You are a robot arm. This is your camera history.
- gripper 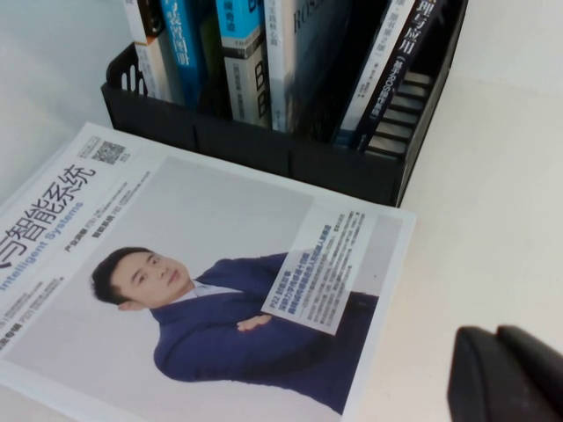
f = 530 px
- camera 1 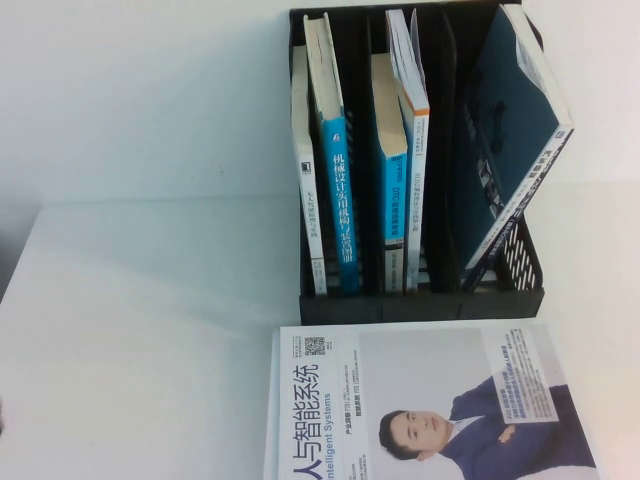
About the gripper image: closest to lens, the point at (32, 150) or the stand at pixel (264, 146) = stand at pixel (264, 146)
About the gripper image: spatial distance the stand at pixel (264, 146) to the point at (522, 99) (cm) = 32.1
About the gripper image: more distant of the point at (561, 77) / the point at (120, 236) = point at (561, 77)
